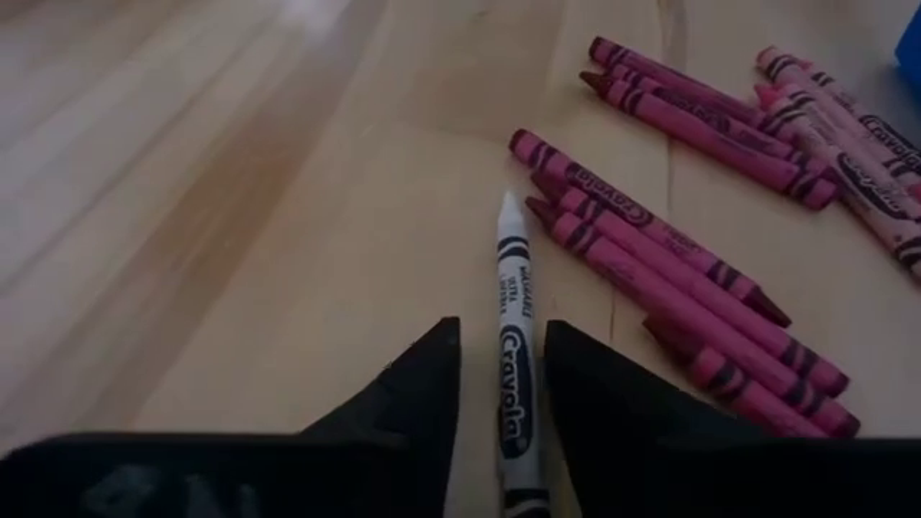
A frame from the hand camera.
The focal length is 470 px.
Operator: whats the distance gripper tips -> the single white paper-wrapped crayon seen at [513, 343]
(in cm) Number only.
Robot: 0.4
